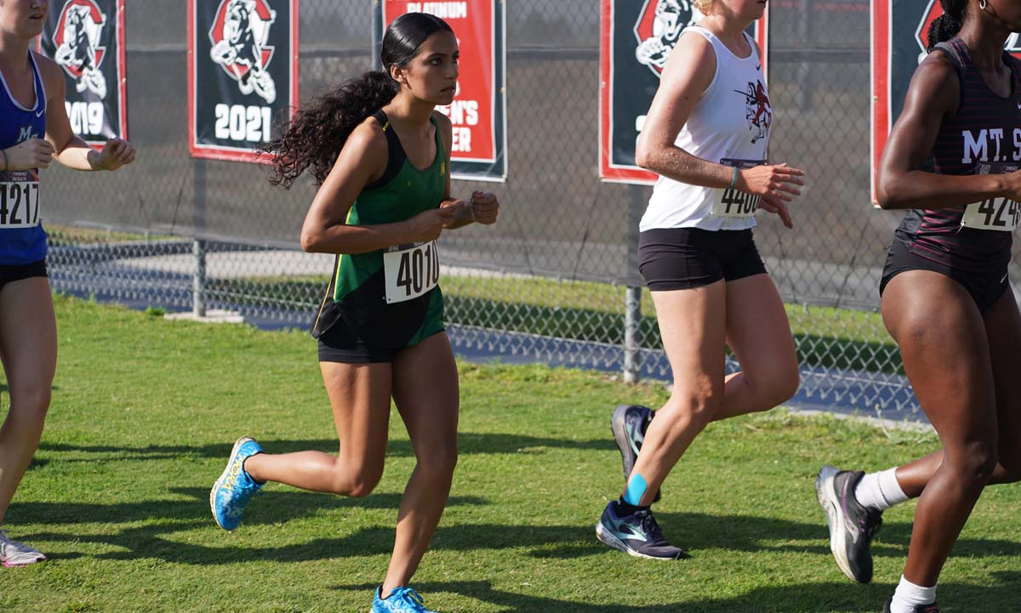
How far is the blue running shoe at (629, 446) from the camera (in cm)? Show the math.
Edge pixels: (649, 408), (624, 475)
Physical size across the line of sight ≈ 27.7 cm
Size in pixels = sqrt((649 - 624)^2 + (475 - 408)^2) = 72 px
Focal length ≈ 2670 px
Distance from the camera = focal length * physical size / size in pixels = 2670 * 27.7 / 72 = 1027.2 cm
